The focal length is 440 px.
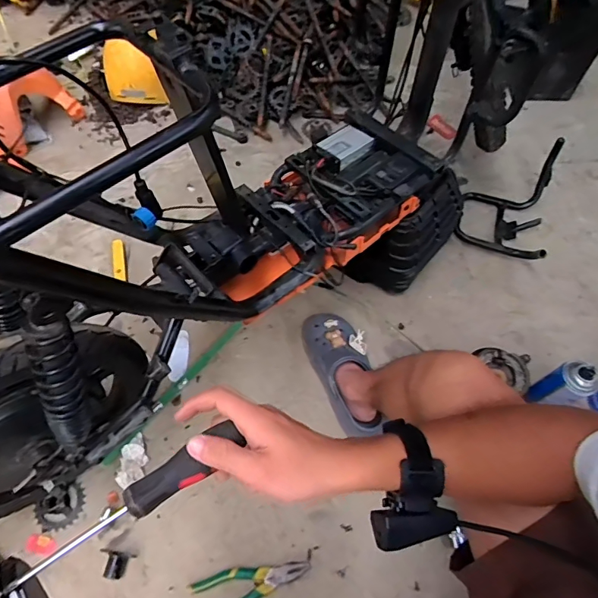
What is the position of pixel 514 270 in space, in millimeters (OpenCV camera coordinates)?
(527, -70, 1080)

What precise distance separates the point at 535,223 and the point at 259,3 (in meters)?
1.02

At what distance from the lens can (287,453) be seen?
34.7cm

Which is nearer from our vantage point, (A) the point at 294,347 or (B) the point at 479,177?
(A) the point at 294,347

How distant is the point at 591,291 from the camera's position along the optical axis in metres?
1.06

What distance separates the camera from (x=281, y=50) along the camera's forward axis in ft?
4.33

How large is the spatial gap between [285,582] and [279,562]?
0.114ft

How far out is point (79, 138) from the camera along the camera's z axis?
1.25m

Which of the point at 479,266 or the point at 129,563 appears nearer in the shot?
the point at 129,563

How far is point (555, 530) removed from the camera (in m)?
0.40

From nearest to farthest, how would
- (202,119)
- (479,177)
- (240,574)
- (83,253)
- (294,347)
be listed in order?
(202,119) < (240,574) < (294,347) < (83,253) < (479,177)

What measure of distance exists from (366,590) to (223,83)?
4.266 ft

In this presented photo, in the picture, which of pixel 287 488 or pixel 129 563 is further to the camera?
pixel 129 563

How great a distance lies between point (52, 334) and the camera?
417mm

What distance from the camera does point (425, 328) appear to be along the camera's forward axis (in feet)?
3.31

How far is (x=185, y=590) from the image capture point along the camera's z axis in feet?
2.43

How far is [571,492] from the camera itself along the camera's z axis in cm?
37.8

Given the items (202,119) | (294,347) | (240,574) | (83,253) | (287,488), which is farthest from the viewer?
(83,253)

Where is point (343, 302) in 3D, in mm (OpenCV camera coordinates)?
(101, 8, 1000)

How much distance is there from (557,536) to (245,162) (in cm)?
110.6

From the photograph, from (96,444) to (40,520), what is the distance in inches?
12.65

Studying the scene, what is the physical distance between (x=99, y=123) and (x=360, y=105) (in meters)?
0.78

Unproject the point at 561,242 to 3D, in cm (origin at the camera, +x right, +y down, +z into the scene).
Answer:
(66.9, -14.4, 112.6)
